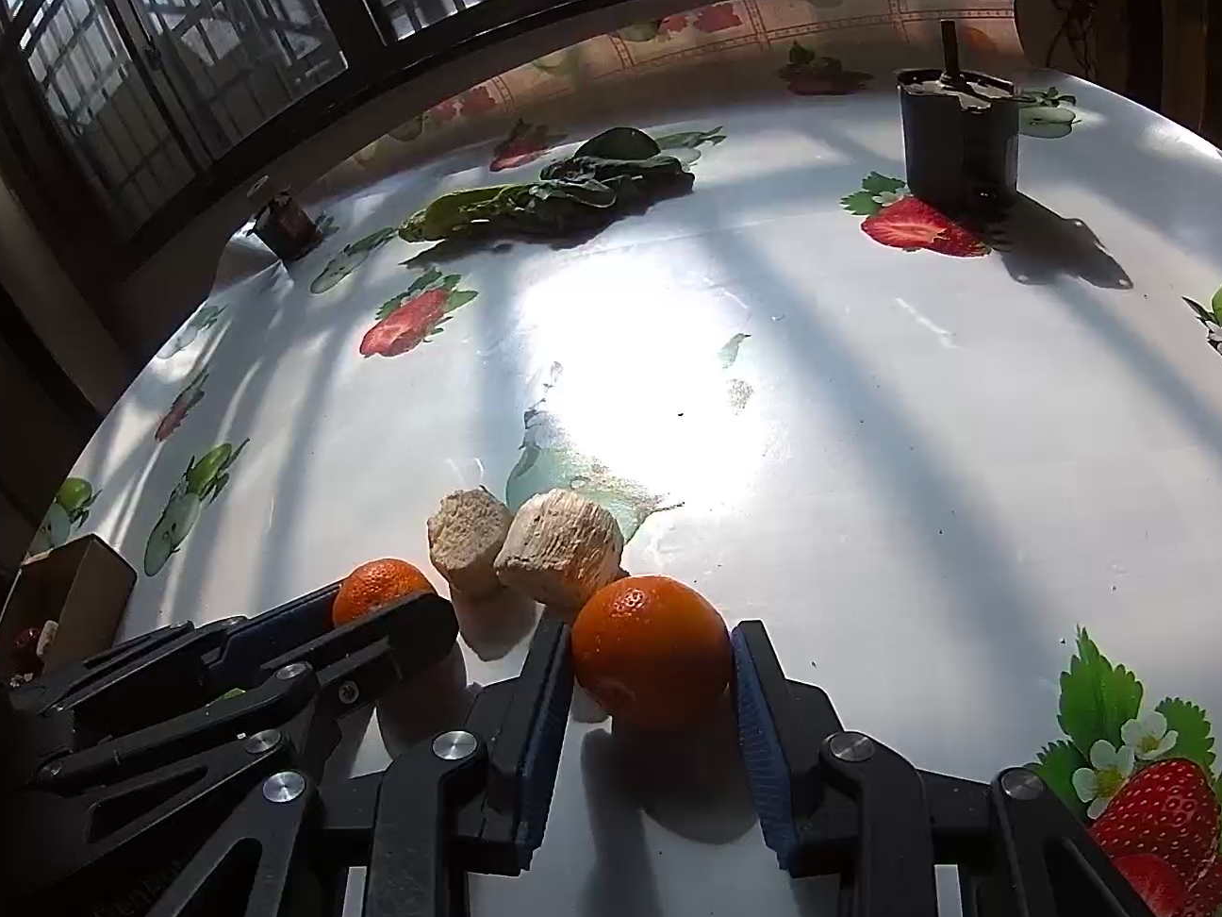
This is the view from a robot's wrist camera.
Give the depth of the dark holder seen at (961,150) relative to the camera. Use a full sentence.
Along the camera's viewing axis, the dark holder seen at (961,150) is 0.192 meters out.
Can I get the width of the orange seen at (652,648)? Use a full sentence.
Edge to edge, the orange seen at (652,648) spans 0.031 meters.
